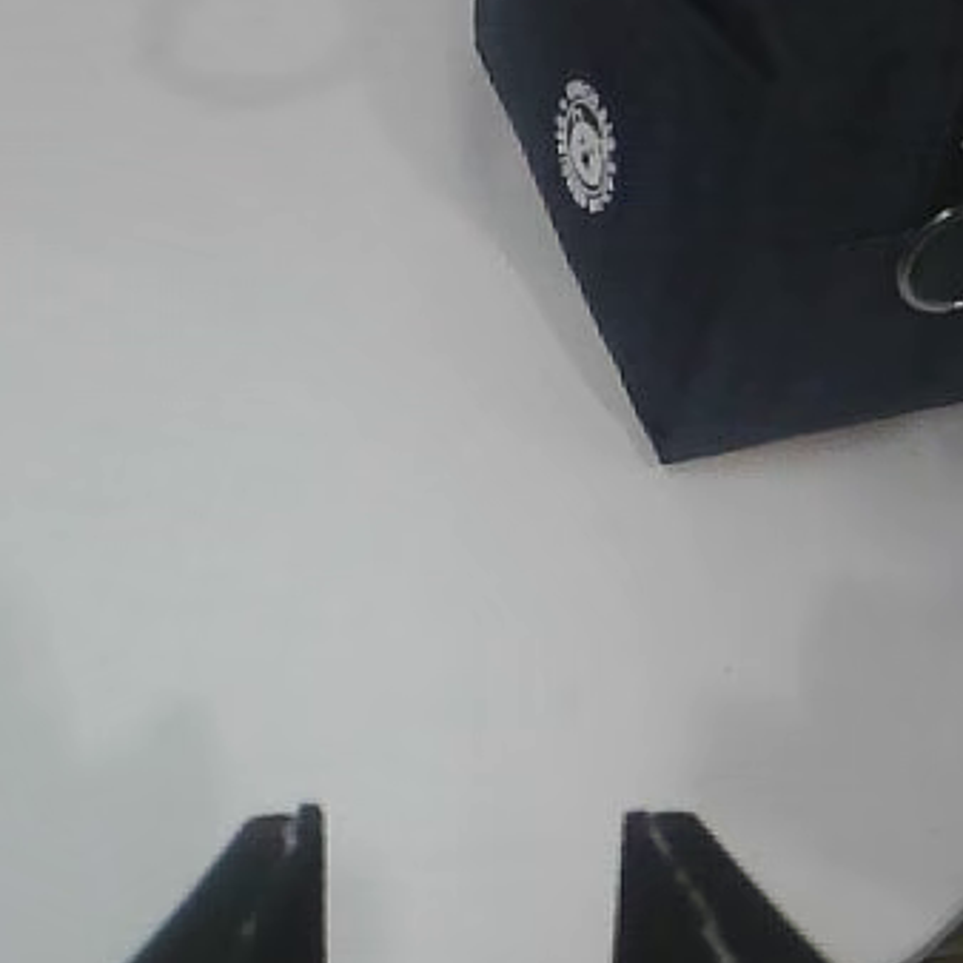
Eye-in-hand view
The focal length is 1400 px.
Prompt: Can you tell me the distance from the gripper's fingers to the bag near (816, 135)?
A: 36.9 cm
B: 22.5 cm
Response: B: 22.5 cm

